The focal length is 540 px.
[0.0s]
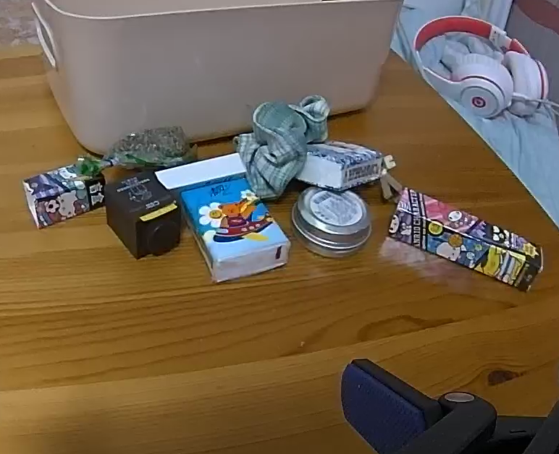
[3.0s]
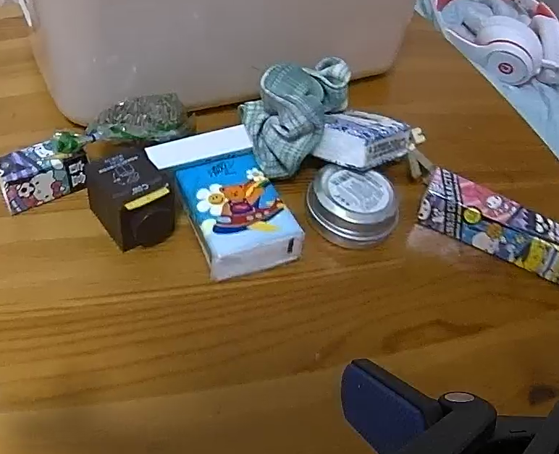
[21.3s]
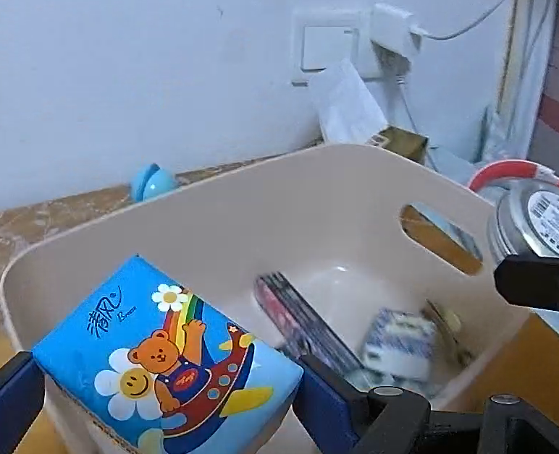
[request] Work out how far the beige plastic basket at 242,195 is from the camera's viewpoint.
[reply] around 0.368 meters
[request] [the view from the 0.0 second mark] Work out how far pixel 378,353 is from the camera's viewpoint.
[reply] around 0.293 meters
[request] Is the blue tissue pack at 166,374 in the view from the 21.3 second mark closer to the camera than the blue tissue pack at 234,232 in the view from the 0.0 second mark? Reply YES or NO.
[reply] YES
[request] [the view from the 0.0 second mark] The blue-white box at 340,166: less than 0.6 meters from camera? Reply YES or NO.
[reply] YES
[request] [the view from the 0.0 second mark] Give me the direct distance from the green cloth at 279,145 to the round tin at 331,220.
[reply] around 0.057 meters
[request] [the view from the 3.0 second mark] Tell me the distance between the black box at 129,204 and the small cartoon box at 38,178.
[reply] around 0.063 meters
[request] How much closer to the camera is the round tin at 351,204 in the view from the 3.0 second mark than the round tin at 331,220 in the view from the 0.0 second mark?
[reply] 0.052 meters
